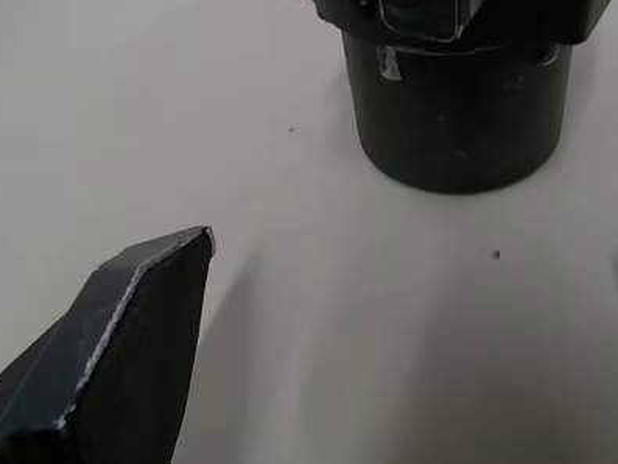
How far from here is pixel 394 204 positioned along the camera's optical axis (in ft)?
0.440

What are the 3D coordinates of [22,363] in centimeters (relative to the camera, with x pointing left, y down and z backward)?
(3.0, 1.4, -6.7)

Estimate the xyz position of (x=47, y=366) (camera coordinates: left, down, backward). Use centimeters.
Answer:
(2.7, 1.4, -6.6)

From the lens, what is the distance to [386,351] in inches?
4.33

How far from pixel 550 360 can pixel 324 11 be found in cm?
6.7

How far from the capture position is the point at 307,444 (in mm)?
102

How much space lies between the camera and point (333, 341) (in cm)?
11.4

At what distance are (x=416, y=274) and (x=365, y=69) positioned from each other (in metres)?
0.041

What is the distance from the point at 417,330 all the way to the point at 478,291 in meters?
0.014

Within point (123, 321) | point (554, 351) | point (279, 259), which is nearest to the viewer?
point (123, 321)

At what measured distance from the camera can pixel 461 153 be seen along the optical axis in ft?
0.396

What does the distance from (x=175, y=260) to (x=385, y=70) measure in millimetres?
51

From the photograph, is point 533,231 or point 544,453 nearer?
point 544,453

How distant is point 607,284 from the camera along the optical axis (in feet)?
0.355

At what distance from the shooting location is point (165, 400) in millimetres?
83

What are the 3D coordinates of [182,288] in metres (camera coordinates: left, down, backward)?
(0.018, 0.008, -0.090)

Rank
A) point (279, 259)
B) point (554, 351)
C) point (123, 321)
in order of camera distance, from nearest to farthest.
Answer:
1. point (123, 321)
2. point (554, 351)
3. point (279, 259)

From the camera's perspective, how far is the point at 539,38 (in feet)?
0.280

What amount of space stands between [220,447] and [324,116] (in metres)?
0.088

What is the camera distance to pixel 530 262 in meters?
0.116

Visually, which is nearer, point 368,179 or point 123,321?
point 123,321
